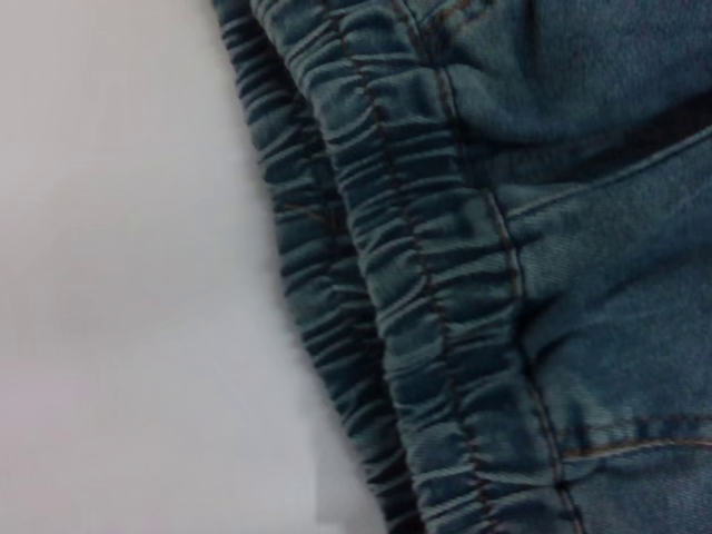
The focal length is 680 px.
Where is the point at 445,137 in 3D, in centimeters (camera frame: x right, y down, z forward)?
(3.1, -4.3, 21.7)

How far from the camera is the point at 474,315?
0.695 ft

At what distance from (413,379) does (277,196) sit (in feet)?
0.250

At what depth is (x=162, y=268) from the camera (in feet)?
0.760

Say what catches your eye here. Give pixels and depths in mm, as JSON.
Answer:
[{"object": "gathered waist", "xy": [402, 288], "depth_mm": 212}]

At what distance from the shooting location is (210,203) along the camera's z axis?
0.764 ft

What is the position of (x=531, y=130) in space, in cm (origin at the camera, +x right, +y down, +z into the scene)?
(5.8, -4.5, 21.8)

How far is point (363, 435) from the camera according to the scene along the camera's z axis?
0.717ft

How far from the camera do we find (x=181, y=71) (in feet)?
0.778

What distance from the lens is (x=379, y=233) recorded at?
216mm

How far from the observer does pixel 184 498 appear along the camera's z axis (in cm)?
22.4

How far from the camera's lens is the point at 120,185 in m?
0.235

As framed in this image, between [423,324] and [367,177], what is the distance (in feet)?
0.165

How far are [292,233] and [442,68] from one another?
7.2cm

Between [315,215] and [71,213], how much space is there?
8.5 cm
